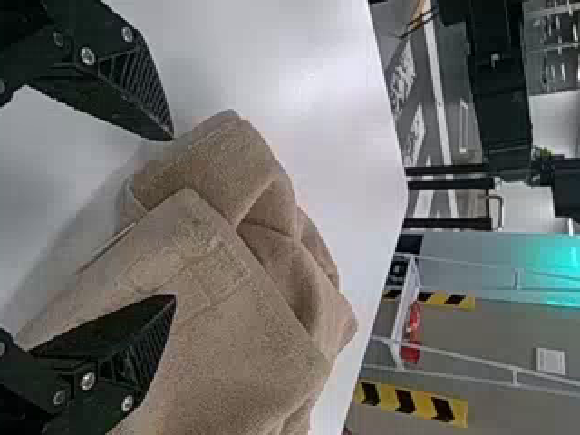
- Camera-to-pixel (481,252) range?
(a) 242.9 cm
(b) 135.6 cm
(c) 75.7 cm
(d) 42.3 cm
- a
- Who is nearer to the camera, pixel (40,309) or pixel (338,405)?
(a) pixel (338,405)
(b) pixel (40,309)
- b
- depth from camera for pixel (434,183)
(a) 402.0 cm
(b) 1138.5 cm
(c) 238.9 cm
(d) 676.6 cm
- c
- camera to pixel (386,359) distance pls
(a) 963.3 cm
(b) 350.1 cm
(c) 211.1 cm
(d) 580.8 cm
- c
